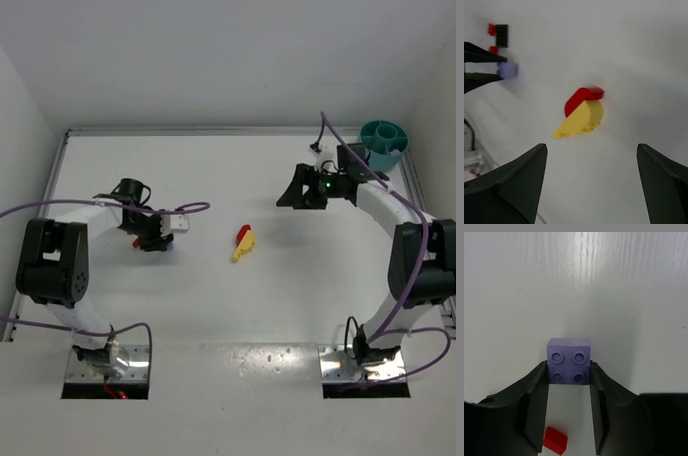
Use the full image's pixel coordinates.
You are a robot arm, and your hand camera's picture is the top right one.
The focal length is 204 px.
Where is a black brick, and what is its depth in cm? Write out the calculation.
Position in the image: (501, 35)
Edge pixels: (501, 25), (501, 47)
Size in the image = 47 − 25 = 22 px
True size ≈ 4.6 cm
Depth = focal length × true size / size in the image = 204 × 4.6 / 22 = 42.7 cm
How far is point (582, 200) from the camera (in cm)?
35.3
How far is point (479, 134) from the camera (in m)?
0.594
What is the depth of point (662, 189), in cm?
9.7
